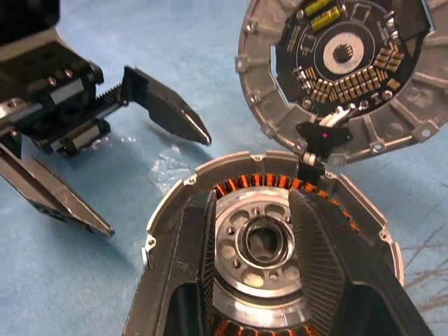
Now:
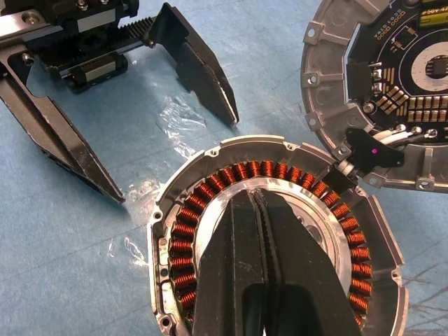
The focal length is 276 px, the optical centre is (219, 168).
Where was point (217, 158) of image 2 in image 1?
[197, 186]
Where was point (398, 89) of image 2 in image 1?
[322, 81]
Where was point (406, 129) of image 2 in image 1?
[343, 109]
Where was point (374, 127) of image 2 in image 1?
[317, 117]
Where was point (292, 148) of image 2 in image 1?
[259, 159]
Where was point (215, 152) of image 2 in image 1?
[193, 180]
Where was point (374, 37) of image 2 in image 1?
[287, 50]
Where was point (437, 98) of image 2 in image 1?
[353, 76]
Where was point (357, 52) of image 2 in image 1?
[280, 65]
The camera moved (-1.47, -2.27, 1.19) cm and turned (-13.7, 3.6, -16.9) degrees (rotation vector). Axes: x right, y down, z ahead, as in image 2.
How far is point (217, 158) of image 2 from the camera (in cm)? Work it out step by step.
Same point in image 1: (197, 186)
Lens distortion: small
Corrected for the turn = (197, 186) rotated by (13.7, -3.6, 16.9) degrees = (185, 110)
Parallax in y = 110 − 158 = -48 px
Pixels from centre = 110 − 168 = -58 px
Depth = (focal length × move down − pixels from centre × move ahead) ÷ parallax = (276 × (-2.27) − (-58) × 1.19) ÷ (-48) = (-626.52 − (-69.02)) ÷ (-48) = -557.5 ÷ (-48) = 11.6 cm
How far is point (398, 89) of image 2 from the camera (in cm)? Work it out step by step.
Same point in image 1: (322, 81)
Lens distortion: small
Corrected for the turn = (322, 81) rotated by (13.7, -3.6, 16.9) degrees = (344, 41)
Parallax in x = 344 − 398 = -54 px
Pixels from centre = 344 − 219 = 125 px
Depth = (focal length × move right − pixels from centre × move ahead) ÷ parallax = (276 × (-1.47) − 125 × 1.19) ÷ (-54) = (-405.72 − 148.75) ÷ (-54) = -554.47 ÷ (-54) = 10.3 cm
